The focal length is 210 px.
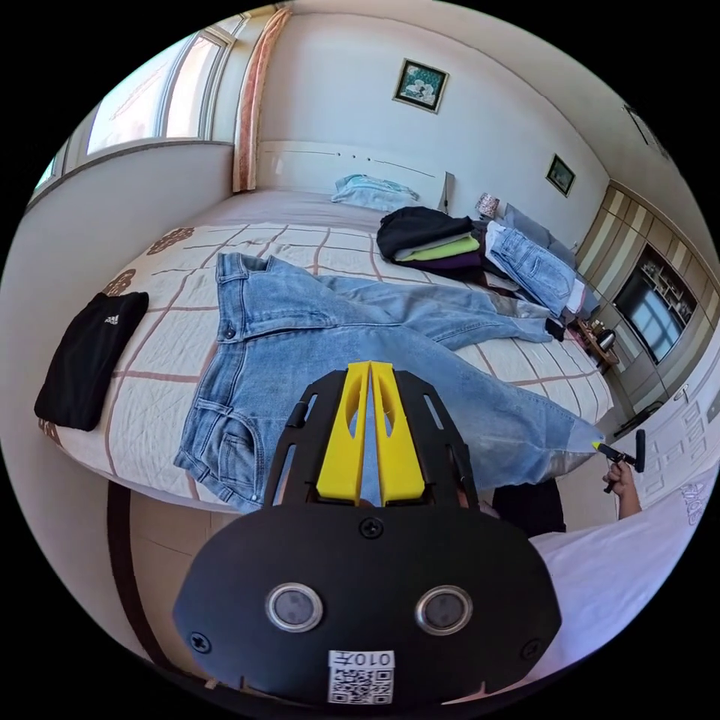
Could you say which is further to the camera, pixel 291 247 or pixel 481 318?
pixel 291 247

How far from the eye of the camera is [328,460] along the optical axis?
70mm

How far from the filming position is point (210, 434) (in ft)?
0.740

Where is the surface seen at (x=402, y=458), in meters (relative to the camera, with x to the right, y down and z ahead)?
(0.015, 0.033, 0.071)

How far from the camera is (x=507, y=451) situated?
0.333m

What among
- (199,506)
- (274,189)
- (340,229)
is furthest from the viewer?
(274,189)

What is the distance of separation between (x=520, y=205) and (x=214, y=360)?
11.604ft

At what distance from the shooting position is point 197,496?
22.1cm

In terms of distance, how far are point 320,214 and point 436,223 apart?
0.759 metres

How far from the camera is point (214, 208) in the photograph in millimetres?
1019

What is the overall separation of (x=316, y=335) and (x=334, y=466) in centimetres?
28.5

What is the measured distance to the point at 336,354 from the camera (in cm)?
32.4

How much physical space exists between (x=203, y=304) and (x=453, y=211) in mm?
2754

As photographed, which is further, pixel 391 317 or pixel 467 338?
pixel 467 338

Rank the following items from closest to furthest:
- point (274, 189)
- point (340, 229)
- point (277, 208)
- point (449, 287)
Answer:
point (449, 287) → point (340, 229) → point (277, 208) → point (274, 189)

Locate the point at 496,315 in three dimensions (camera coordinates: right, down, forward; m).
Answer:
(0.461, -0.173, 0.618)

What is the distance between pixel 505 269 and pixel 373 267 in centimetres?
52.7

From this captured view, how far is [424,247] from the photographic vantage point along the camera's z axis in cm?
66.4

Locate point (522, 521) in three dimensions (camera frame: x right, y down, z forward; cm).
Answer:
(39.6, 38.3, 33.4)

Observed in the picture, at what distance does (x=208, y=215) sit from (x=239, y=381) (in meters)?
1.369

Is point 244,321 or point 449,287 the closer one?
point 244,321

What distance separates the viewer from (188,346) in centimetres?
32.2

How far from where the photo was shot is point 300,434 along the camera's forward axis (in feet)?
0.259
